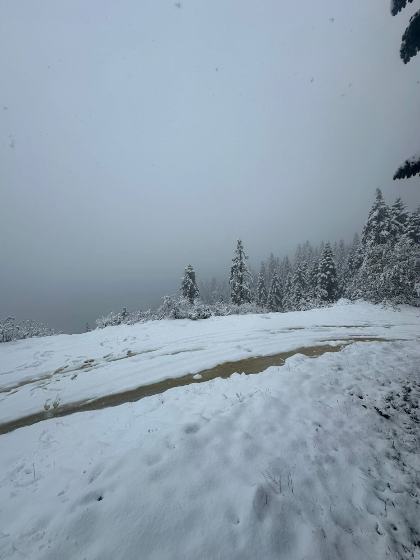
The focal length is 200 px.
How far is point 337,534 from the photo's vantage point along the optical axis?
206 centimetres

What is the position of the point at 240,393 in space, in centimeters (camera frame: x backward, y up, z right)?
(-444, -255, 69)

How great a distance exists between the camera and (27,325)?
12383 mm

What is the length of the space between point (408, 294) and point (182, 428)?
49.4 ft

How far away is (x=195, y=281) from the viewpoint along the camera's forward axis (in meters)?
28.1

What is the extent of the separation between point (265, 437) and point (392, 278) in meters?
13.3

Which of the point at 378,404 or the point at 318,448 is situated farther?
the point at 378,404

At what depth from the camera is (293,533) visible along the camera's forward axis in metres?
2.04

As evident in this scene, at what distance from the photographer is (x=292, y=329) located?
9.29 metres

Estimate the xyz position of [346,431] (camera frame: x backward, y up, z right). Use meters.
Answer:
(-3.27, -2.51, 2.26)

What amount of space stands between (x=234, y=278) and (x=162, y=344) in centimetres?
1823

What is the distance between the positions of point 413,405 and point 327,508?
3.06m

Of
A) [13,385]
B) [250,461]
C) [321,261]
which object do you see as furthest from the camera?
[321,261]

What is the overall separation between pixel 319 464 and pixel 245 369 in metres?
3.09

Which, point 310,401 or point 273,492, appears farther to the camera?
point 310,401

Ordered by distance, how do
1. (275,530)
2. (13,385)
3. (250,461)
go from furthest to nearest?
(13,385) > (250,461) > (275,530)

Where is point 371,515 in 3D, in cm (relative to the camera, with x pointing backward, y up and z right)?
(-224, -267, 183)

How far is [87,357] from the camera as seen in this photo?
24.3ft

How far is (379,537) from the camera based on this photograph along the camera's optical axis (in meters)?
2.06

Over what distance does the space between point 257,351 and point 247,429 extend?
3.77 metres

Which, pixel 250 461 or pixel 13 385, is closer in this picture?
pixel 250 461

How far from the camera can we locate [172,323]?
38.3 feet

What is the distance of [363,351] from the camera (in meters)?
6.23
